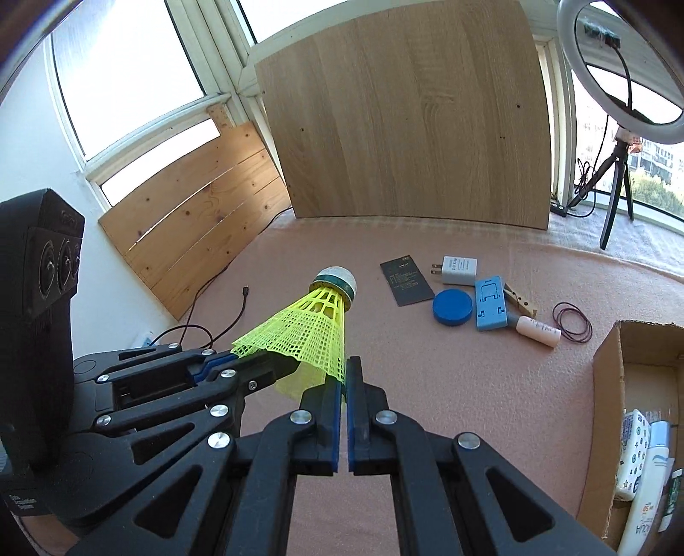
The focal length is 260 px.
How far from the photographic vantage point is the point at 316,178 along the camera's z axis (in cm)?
52.9

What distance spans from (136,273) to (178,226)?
0.430 feet

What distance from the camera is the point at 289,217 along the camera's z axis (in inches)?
25.48

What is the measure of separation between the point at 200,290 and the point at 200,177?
25.0 centimetres

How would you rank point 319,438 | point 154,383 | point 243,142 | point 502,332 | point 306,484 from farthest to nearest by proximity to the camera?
point 243,142 → point 502,332 → point 306,484 → point 154,383 → point 319,438

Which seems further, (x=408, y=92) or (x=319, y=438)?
(x=408, y=92)

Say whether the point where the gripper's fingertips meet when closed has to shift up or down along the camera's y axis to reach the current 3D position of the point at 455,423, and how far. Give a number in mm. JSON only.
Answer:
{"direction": "down", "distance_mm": 84}

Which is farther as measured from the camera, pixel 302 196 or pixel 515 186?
pixel 302 196

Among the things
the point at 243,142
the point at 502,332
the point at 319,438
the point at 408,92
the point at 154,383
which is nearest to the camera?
the point at 319,438

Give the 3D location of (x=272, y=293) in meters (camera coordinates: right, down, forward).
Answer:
(-0.119, -0.005, 0.438)

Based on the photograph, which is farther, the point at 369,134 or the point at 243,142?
the point at 243,142

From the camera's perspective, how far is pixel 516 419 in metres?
0.190

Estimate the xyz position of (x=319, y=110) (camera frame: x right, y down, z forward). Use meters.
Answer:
(-0.047, -0.365, 0.423)

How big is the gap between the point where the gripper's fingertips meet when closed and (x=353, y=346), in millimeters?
187

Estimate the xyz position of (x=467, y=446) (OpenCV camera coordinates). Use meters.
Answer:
(0.036, 0.043, 0.061)

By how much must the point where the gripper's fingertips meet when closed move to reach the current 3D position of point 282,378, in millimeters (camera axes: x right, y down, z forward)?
(-34, 8, 6)

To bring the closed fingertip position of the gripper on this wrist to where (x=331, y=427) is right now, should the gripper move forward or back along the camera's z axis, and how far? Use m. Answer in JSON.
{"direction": "back", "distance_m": 0.054}

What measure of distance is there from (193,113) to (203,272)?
0.388 m

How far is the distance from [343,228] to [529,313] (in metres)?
0.377

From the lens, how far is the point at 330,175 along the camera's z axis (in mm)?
509

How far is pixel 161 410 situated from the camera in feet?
0.238

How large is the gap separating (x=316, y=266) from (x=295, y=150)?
278 mm

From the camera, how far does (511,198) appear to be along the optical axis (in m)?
0.351

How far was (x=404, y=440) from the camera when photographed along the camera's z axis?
0.221 feet

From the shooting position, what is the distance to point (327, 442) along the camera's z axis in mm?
71

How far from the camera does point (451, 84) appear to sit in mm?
286

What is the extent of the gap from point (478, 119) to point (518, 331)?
0.321m
